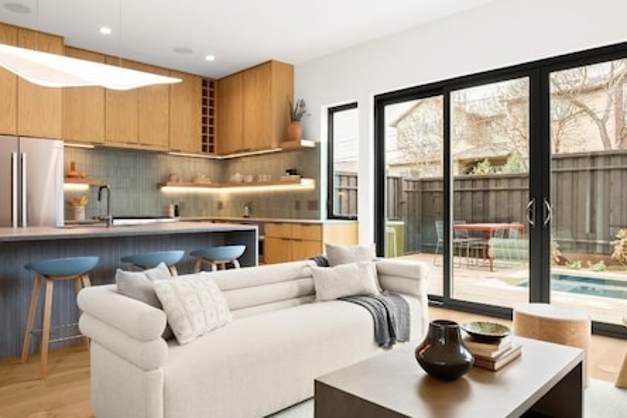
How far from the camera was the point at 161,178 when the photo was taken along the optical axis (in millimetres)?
7018

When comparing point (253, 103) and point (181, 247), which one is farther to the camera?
point (253, 103)

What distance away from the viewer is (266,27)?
511 centimetres

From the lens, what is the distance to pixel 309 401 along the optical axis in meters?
2.63

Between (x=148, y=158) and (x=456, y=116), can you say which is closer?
(x=456, y=116)

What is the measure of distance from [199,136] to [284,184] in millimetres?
1660

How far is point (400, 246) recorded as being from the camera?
18.5 feet

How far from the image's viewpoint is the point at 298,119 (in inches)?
254

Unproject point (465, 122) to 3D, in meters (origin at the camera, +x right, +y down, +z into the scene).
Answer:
(1.59, -0.92, 5.01)

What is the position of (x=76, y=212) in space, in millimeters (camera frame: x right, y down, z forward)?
(-3157, 48, 5952)

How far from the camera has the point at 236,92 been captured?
686 cm

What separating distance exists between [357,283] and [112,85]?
259 cm

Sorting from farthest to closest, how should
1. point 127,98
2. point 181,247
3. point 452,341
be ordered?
1. point 127,98
2. point 181,247
3. point 452,341

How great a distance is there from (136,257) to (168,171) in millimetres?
3771

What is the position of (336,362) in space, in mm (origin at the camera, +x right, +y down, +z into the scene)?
(131, 903, 2747)

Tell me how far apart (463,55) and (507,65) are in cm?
45

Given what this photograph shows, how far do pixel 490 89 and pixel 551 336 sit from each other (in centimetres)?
273

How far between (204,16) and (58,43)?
1851mm

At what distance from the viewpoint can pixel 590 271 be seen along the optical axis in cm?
429

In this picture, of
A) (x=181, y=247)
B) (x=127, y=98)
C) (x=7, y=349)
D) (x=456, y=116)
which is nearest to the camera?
(x=7, y=349)

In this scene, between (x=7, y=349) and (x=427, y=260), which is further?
(x=427, y=260)

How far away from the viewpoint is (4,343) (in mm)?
3170

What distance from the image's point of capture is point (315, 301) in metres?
3.23
